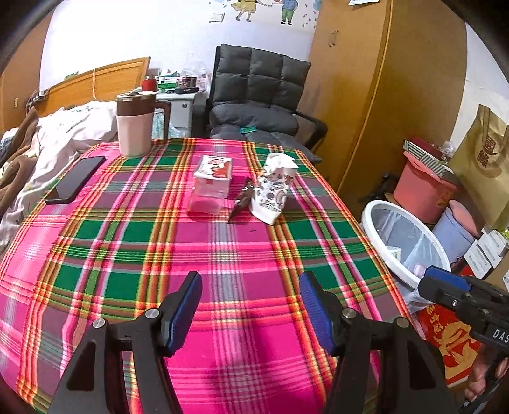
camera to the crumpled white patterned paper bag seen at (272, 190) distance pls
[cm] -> ~24.2 cm.
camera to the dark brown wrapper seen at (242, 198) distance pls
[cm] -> ~25.7 cm.
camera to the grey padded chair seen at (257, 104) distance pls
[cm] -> ~79.1 cm.
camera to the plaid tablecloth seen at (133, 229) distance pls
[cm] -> ~20.6 cm.
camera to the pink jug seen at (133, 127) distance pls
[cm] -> ~29.4 cm.
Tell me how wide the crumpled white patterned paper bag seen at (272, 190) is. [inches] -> ~1.6 in.
